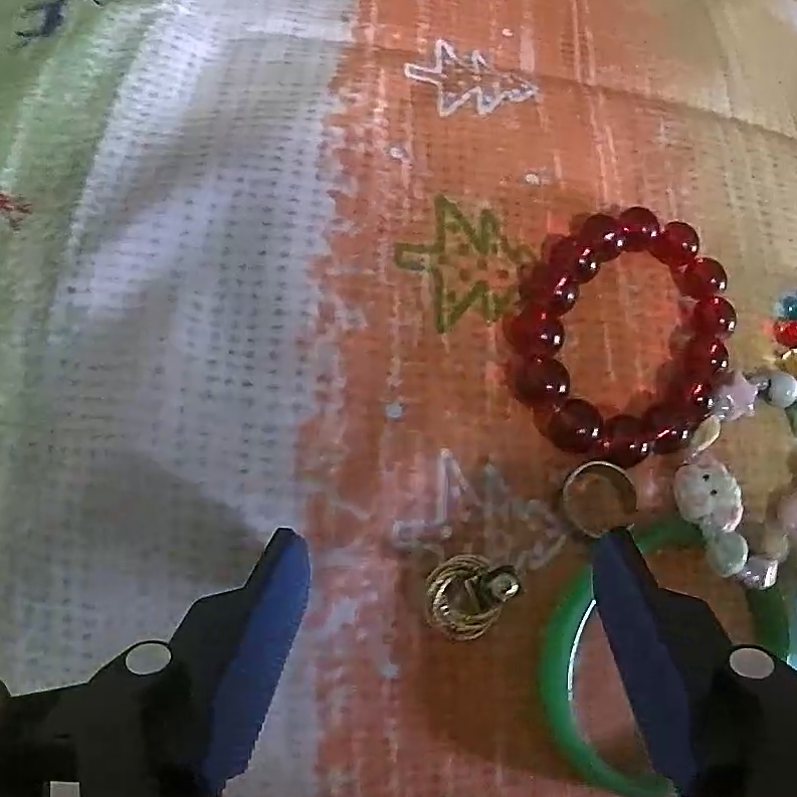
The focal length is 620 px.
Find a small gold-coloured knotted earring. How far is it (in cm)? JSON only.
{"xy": [466, 601], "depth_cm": 13.3}
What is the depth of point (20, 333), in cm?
12.1
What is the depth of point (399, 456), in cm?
13.9
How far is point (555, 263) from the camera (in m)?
0.16
